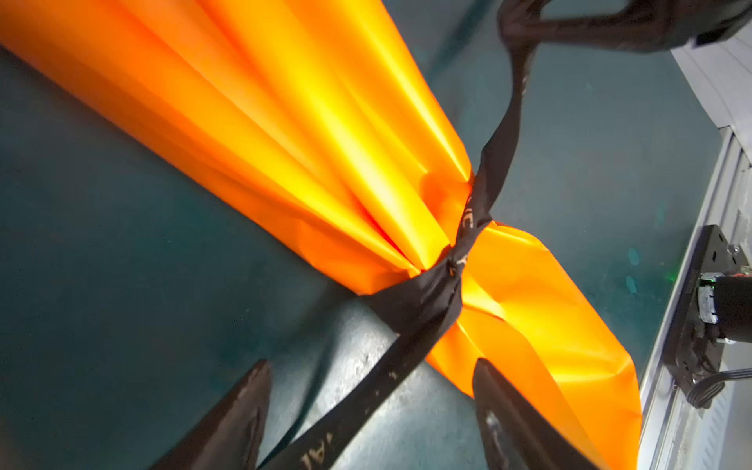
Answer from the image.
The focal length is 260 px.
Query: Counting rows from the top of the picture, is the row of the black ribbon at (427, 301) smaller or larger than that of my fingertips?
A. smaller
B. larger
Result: A
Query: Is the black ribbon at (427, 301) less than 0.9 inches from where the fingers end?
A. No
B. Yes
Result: A
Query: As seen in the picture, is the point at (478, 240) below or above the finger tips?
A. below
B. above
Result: B
